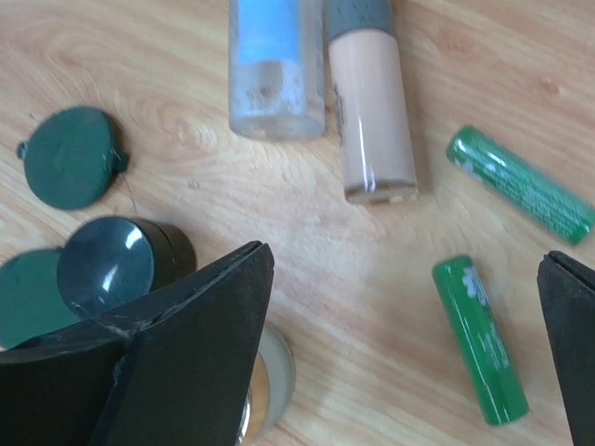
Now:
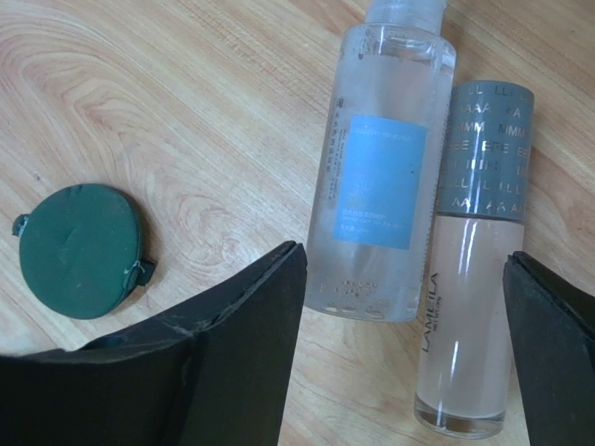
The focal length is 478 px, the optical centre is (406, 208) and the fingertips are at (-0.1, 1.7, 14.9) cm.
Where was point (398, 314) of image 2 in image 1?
[301, 111]
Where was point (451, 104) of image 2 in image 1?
out of view
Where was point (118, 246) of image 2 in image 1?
[97, 144]
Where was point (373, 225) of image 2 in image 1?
[266, 47]
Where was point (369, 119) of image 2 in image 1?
out of view
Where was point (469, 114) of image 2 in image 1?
out of view
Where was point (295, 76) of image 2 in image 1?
out of view
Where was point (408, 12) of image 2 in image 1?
out of view
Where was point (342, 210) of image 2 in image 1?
[243, 43]
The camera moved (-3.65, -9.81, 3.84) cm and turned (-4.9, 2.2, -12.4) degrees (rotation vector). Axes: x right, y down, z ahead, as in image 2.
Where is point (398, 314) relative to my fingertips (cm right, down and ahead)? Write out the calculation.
In image 1: (301, 111)
Lens distortion: small
With the camera's turn undone = (301, 111) rotated by (4.9, -2.2, 12.4) degrees = (308, 44)
Parallax in y = 44 - 314 = -270 px
Pixels from centre = 44 - 208 = -164 px
Depth = (focal length · move down - pixels from centre · move ahead) / parallax = (478 · (-9.81) - (-164) · 3.84) / (-270) = (-4689.18 - (-629.76)) / (-270) = -4059.42 / (-270) = 15.0 cm
Right of the camera = (x - centre x) · depth / focal length = (398 - 406) · 15.0 / 478 = -0.3 cm
Down from the camera = (y - centre y) · depth / focal length = (314 - 208) · 15.0 / 478 = 3.3 cm
Offset = (right, down, depth) - fingertips = (-0.3, 3.3, 15.0) - (-0.1, 1.7, 14.9) = (-0.2, 1.6, 0.1) cm
If I closed now, would that point be between the fingertips? maybe
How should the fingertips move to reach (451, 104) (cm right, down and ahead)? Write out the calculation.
In image 1: out of view, so can't triangulate
Depth ≈ 16.2 cm
Right of the camera = (x - centre x) · depth / focal length = (451 - 406) · 16.2 / 478 = 1.5 cm
Down from the camera = (y - centre y) · depth / focal length = (104 - 208) · 16.2 / 478 = -3.5 cm
Offset = (right, down, depth) - fingertips = (1.5, -3.5, 16.2) - (-0.1, 1.7, 14.9) = (1.6, -5.2, 1.3) cm
If I closed now, would that point be between the fingertips? no
